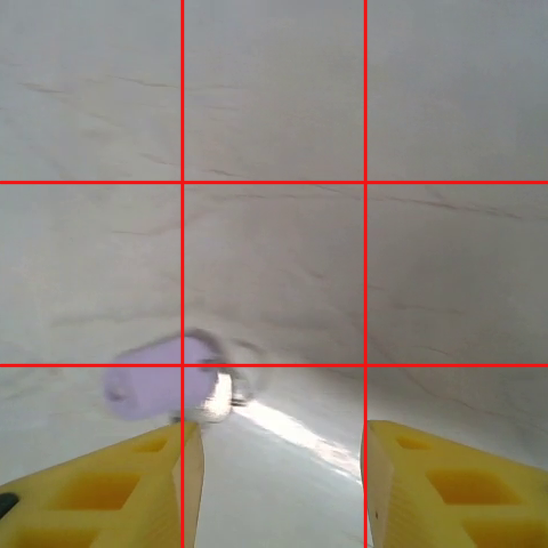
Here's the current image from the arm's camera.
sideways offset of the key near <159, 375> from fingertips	4.0 cm to the left
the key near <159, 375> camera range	15.2 cm
